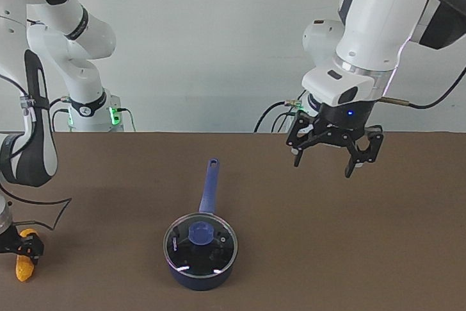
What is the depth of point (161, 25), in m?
1.624
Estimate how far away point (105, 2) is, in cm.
154.8
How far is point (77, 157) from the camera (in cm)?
117.9
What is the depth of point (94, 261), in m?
0.970
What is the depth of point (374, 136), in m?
0.628
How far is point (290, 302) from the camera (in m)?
0.916
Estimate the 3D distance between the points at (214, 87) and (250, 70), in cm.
19.0
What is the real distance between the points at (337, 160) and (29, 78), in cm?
85.4
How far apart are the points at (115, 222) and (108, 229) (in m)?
0.029
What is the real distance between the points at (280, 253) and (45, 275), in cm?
58.0
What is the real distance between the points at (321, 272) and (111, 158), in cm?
67.3
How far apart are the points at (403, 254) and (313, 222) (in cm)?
23.2
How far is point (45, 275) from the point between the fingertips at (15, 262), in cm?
7.4
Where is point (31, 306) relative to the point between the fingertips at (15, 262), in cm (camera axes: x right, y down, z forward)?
5.3, 9.6, -3.6
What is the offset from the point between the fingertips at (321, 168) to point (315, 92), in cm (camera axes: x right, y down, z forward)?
-5.9, -9.1, -16.4
